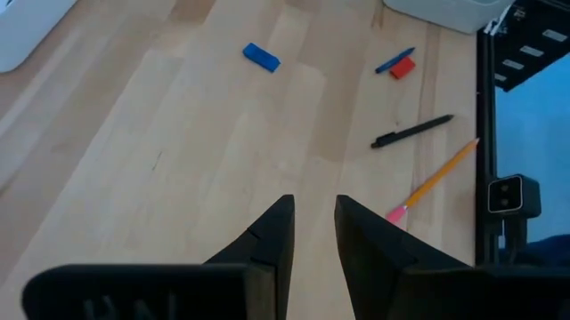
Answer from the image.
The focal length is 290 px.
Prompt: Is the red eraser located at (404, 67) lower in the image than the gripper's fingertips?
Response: no

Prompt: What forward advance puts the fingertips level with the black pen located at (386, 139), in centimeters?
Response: 27.1

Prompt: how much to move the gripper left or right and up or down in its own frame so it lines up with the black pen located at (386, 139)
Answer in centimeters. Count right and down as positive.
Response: [12.0, 4.5]

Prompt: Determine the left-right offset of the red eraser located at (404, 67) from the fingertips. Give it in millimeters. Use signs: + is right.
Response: 166

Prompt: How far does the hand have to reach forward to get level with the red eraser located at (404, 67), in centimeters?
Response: 36.2

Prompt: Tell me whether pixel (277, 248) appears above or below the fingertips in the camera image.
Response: below

